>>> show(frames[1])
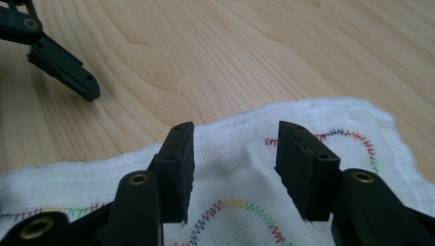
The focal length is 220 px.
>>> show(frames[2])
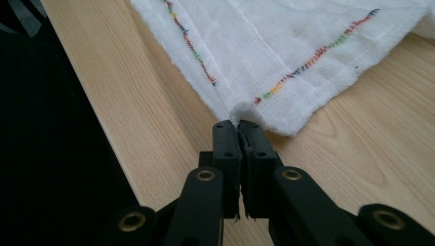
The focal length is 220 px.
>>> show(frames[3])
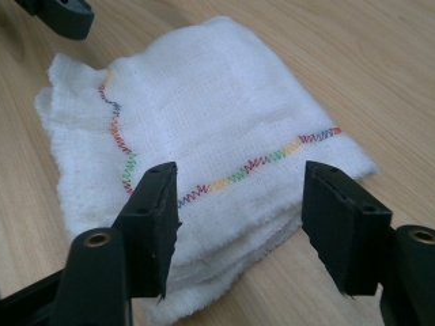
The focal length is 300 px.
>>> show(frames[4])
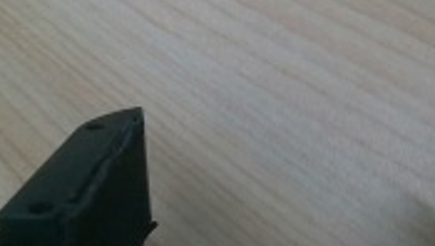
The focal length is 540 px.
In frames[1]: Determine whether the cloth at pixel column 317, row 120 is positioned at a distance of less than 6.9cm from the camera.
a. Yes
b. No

b

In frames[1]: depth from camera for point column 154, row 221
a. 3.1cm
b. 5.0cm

b

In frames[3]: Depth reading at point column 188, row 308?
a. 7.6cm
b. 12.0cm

b

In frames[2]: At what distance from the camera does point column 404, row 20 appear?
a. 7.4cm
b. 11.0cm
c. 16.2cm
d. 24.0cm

c

